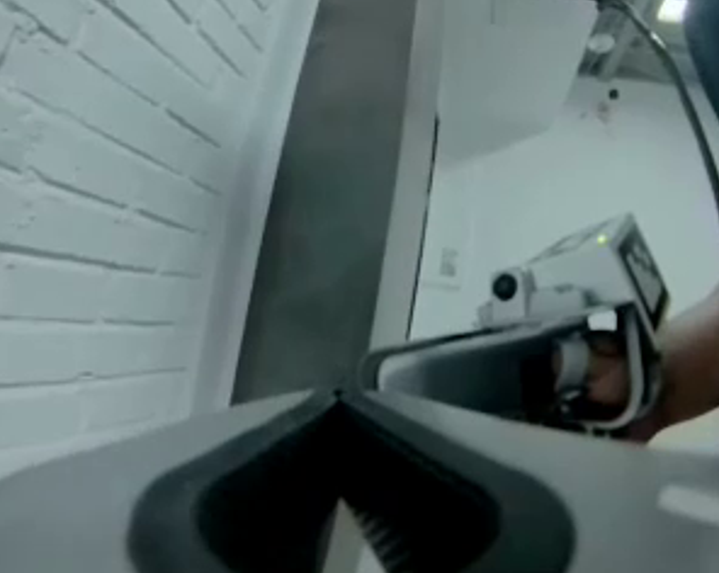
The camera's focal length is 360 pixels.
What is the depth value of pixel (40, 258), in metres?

The camera is 0.257 metres from pixel (40, 258).

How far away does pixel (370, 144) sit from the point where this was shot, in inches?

20.8 inches, roughly.

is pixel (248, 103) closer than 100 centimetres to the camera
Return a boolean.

True

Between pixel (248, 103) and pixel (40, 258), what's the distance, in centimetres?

It's about 37.6 centimetres.

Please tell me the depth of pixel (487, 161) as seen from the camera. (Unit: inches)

Roughly 118.6 inches.

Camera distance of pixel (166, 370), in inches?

17.9 inches, roughly.

